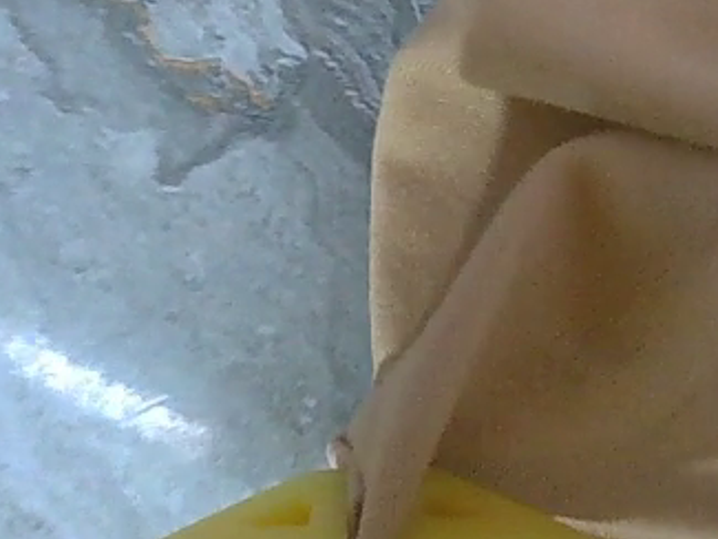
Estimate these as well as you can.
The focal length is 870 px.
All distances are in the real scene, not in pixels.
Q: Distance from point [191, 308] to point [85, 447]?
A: 2.4 centimeters.
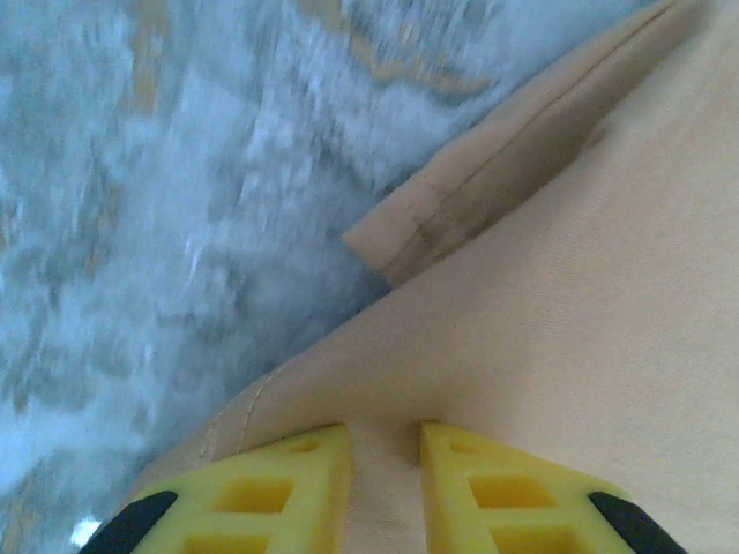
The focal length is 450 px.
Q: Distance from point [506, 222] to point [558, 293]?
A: 1.8 centimeters.
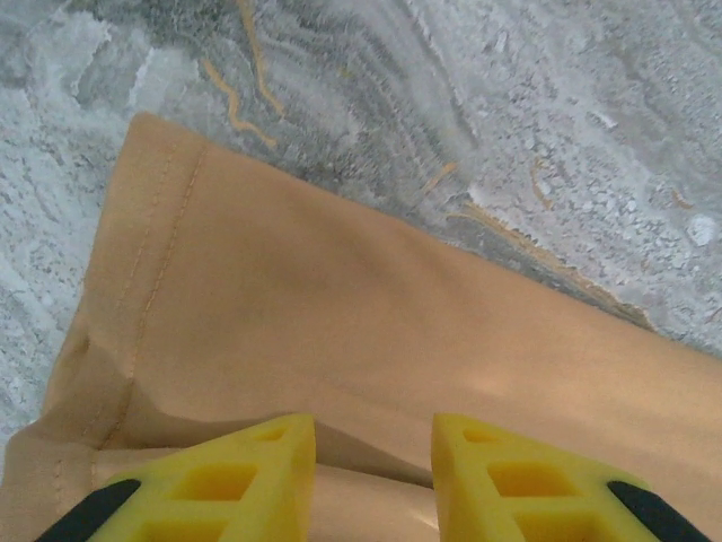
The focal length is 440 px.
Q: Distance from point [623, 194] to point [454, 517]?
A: 11.8 centimeters.
